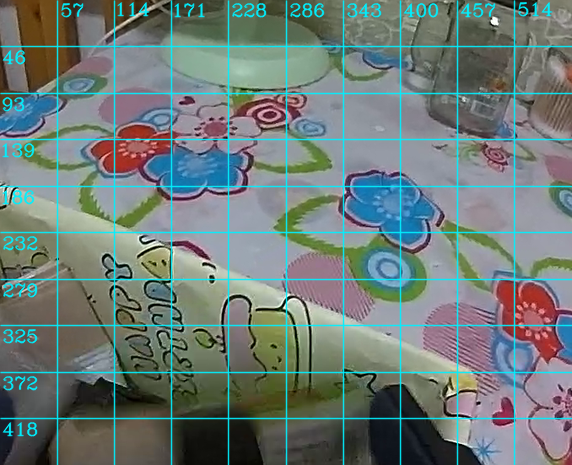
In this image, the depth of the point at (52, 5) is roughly 61.8 cm.
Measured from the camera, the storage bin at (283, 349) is 15.6 cm away.
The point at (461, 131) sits 46.3 cm from the camera.
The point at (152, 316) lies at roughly 16.9 cm from the camera.
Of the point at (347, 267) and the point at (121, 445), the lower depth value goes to the point at (121, 445).
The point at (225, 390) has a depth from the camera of 17.5 cm.
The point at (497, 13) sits 39.4 cm from the camera.
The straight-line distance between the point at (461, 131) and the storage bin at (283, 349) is 37.3 cm.
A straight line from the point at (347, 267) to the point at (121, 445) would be 21.0 cm long.
